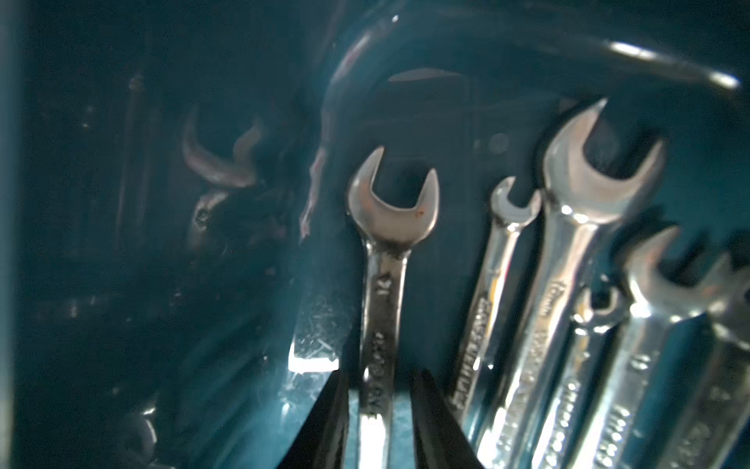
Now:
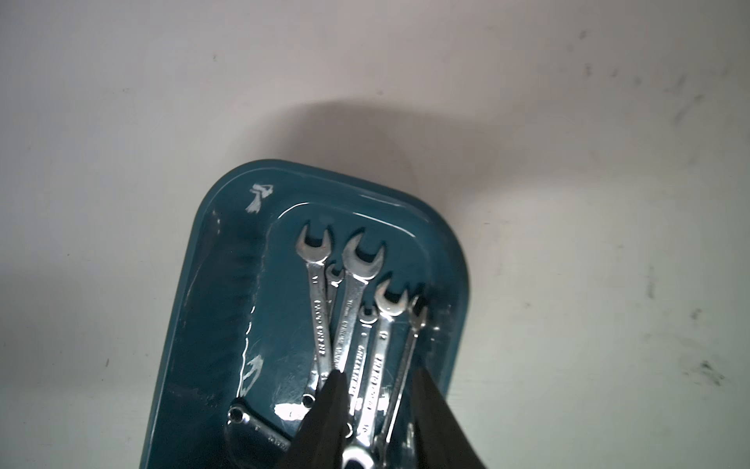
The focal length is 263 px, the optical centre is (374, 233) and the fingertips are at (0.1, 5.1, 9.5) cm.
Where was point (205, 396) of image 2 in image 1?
out of view
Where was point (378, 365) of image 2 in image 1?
[616, 428]
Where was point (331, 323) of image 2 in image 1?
[496, 328]
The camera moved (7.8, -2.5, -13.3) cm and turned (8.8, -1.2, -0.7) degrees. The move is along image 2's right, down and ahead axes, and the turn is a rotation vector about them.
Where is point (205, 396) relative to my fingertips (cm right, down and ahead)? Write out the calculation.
Same point in image 1: out of view, so can't triangulate
Depth by eye ≈ 19.4 cm
Right of the camera ≈ -12.5 cm
Down from the camera ≈ 11.3 cm
From the fingertips = (right, down, depth) − fingertips = (-12.5, 11.3, 19.4) − (0.1, 5.1, 9.5) = (-12.6, 6.2, 9.9) cm
Is that point where the fingertips would close? no
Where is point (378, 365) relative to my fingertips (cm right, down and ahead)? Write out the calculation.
Same point in image 1: (616, 428)
Lens distortion: small
With the camera's turn undone = (616, 428) rotated by (-8.8, 1.2, 0.7) degrees = (660, 509)
Shift in x = 660 − 378 = 282 px
Pixels from centre = 660 − 374 = 286 px
Depth = (focal length × move right − pixels from centre × move ahead) / shift = (263 × 7.8 − 286 × (-13.3)) / 282 = (2051.4 − (-3803.8)) / 282 = 5855.2 / 282 = 20.8 cm
Right of the camera ≈ 0.4 cm
Down from the camera ≈ 9.7 cm
From the fingertips = (right, down, depth) − fingertips = (0.4, 9.7, 20.8) − (0.1, 5.1, 9.5) = (0.3, 4.6, 11.3) cm
Is that point where the fingertips would close? no
